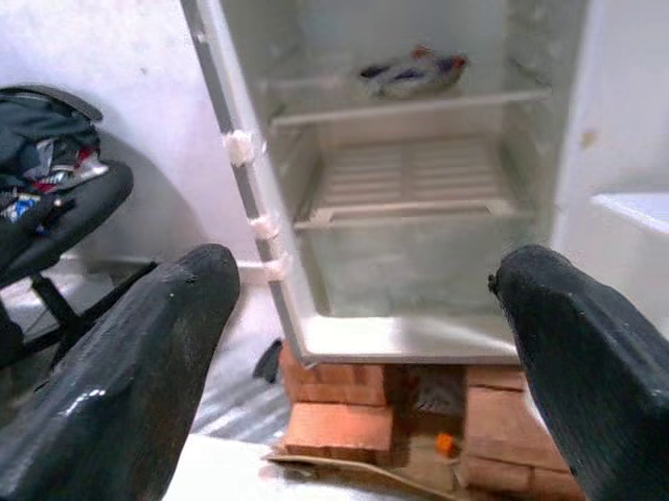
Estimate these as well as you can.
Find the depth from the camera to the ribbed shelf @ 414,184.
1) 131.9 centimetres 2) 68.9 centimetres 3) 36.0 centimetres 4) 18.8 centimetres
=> 2) 68.9 centimetres
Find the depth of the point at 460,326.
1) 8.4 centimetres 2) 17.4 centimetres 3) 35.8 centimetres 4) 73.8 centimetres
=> 4) 73.8 centimetres
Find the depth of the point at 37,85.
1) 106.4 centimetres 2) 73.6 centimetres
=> 1) 106.4 centimetres
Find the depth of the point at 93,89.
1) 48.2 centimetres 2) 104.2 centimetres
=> 2) 104.2 centimetres
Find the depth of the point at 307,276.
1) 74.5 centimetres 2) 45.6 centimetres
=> 1) 74.5 centimetres
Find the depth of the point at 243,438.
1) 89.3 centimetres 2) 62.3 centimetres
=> 1) 89.3 centimetres
